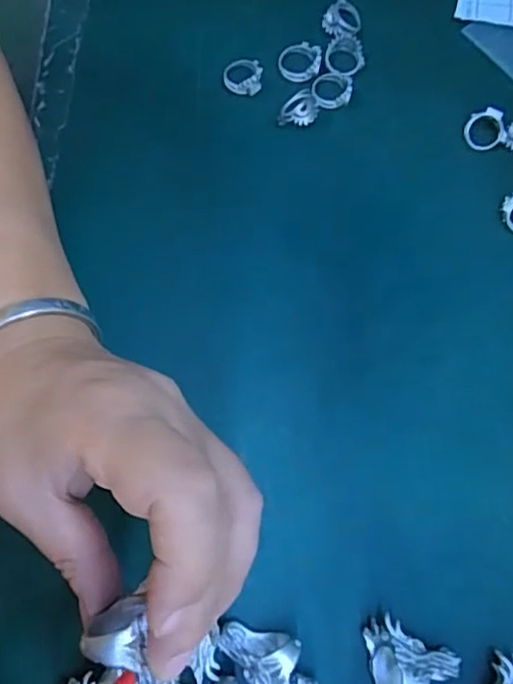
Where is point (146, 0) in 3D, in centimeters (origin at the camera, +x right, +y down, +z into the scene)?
(-6.7, -20.6, 35.3)

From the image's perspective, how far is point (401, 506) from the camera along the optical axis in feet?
0.961

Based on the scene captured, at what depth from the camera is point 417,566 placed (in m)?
0.286

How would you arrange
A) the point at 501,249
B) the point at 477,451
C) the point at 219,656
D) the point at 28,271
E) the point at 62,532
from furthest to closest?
the point at 501,249 > the point at 477,451 > the point at 219,656 > the point at 28,271 > the point at 62,532

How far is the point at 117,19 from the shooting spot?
0.347 meters

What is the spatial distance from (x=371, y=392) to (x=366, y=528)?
0.065 m

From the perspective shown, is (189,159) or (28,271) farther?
(189,159)

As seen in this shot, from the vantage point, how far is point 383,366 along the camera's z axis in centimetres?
30.9

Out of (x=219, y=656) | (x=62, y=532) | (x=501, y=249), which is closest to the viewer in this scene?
(x=62, y=532)

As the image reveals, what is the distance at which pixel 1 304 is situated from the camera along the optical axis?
211 millimetres

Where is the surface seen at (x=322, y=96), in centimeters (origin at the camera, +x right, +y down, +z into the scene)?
(3.6, -13.7, 33.4)

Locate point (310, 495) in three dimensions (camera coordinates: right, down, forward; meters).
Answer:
(0.026, 0.074, 0.293)

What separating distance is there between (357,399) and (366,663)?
0.119m

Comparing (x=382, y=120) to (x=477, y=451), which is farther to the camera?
(x=382, y=120)

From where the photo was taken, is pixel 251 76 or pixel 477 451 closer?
pixel 477 451

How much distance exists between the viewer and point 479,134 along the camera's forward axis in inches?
13.32

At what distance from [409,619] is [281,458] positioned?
0.091 meters

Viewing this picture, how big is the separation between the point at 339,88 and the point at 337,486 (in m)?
0.216

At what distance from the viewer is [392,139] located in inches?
13.27

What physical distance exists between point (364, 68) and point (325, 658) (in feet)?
1.008

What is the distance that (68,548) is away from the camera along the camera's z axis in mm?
191

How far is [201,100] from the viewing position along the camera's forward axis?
335 mm

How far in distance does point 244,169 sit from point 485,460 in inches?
7.59
